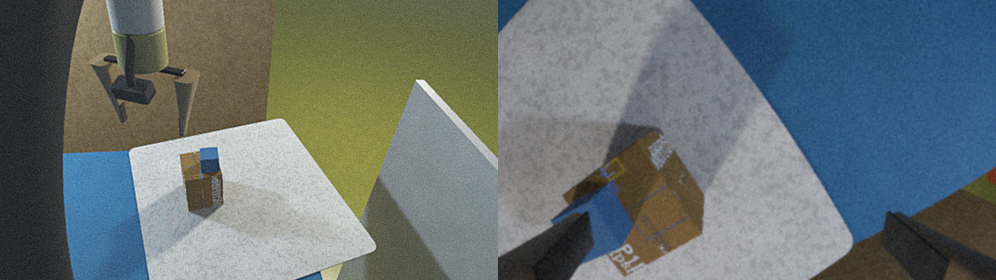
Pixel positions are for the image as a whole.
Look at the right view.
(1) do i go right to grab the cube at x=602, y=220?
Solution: no
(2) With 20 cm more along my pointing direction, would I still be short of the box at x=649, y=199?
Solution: no
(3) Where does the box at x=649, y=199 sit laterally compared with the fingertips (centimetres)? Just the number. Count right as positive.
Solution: -5.5
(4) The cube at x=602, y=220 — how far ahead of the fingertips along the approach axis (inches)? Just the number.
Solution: 2.5
